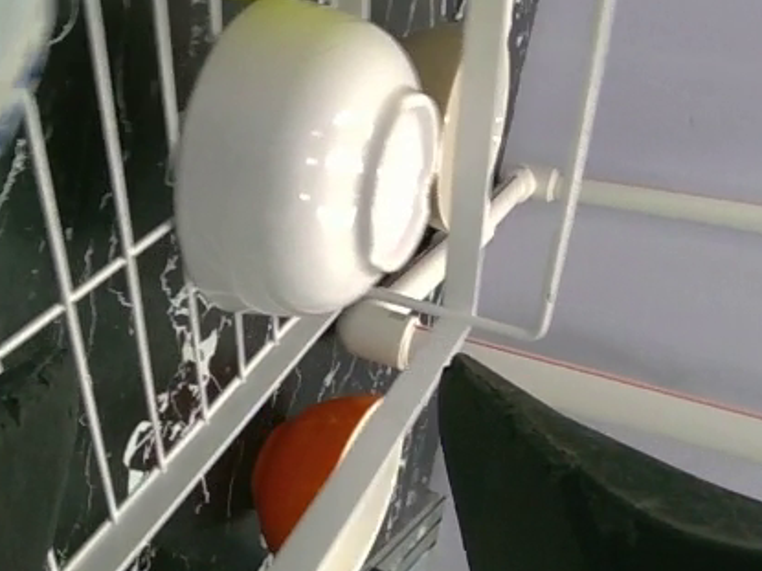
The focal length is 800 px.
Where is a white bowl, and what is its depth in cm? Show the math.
Location: (311, 118)
Opposite edges: (282, 312), (331, 10)
Apparent size = sqrt((331 - 282)^2 + (312 - 10)^2) = 306 px
Physical size ≈ 9.4 cm
Depth = focal length * physical size / apparent size = 800 * 9.4 / 306 = 24.6 cm
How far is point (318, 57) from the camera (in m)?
0.230
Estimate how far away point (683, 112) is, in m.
0.751
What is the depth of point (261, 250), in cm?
23.5
